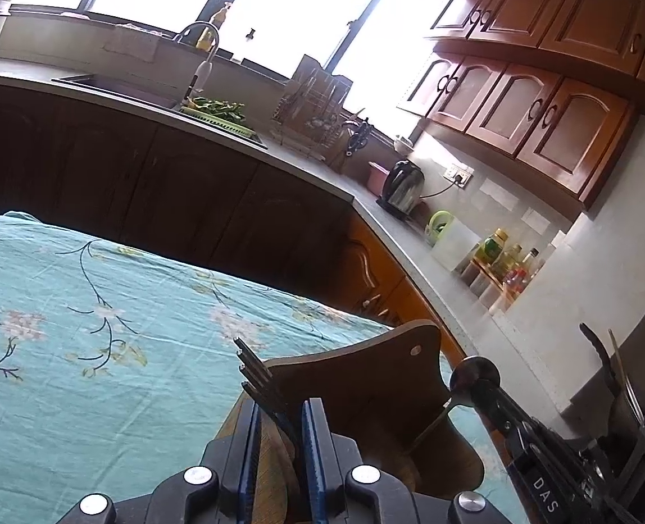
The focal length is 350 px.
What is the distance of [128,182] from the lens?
0.979 meters

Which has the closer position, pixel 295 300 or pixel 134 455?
pixel 134 455

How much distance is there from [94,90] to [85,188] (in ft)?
1.104

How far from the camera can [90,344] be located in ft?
0.782

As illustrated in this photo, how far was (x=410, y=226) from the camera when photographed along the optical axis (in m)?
1.410

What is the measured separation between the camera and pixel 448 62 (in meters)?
1.467

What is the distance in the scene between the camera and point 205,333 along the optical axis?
1.087 ft

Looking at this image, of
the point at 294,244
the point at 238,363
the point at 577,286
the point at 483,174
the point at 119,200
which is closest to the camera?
the point at 238,363

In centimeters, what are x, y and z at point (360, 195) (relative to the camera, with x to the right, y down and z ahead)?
(15.4, -26.8, 137.2)

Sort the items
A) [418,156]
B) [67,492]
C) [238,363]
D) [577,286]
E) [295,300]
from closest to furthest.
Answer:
[67,492] < [238,363] < [295,300] < [577,286] < [418,156]

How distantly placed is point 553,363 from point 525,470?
82.5 cm

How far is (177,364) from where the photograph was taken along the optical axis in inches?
11.01

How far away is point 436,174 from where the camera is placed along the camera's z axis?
1755 millimetres

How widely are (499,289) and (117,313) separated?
1053mm

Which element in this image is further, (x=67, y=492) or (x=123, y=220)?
(x=123, y=220)

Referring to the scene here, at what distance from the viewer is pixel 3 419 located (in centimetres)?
13.9

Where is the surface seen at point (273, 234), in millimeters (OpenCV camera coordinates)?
(-175, -101, 1243)

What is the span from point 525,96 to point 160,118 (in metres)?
1.250

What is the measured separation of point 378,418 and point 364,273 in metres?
0.895

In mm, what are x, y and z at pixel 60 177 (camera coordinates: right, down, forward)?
(-835, -322, 876)

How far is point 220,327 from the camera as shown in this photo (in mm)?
354

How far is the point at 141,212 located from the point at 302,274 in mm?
650
